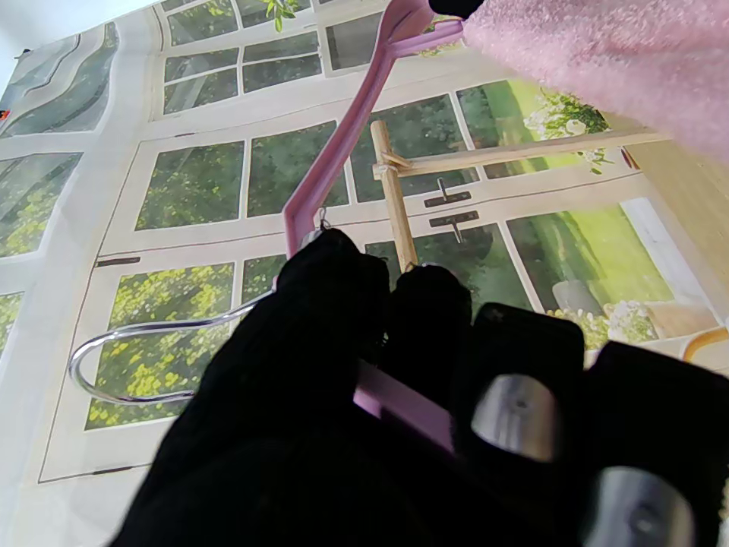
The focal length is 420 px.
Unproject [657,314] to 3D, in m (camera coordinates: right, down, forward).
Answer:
(0.379, 0.054, 0.554)

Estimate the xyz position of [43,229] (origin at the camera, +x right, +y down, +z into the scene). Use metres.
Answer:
(-0.520, -0.071, 0.642)

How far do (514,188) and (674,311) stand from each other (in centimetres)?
27.4

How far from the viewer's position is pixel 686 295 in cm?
51.7

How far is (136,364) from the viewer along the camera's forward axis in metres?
0.518

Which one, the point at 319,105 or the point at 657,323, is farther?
the point at 319,105

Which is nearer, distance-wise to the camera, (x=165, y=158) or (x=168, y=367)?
(x=168, y=367)

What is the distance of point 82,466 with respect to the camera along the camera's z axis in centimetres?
45.7

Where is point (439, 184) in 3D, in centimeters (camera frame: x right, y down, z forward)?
(12.2, -14.6, 69.1)

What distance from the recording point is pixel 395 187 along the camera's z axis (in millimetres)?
377

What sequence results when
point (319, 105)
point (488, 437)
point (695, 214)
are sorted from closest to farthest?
point (488, 437)
point (695, 214)
point (319, 105)

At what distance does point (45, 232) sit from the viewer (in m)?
0.638

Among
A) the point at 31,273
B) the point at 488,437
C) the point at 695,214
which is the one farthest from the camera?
the point at 31,273

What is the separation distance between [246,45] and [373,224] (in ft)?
1.854

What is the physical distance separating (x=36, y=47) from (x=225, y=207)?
752 millimetres

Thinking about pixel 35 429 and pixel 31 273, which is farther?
pixel 31 273

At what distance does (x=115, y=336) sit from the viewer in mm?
533

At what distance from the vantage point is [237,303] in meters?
0.570

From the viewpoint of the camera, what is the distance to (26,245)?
0.626 meters

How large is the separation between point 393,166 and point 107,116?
707mm

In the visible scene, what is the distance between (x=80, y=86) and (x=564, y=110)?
96.5cm

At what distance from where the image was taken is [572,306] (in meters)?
0.565

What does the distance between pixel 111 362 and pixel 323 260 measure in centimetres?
52.3
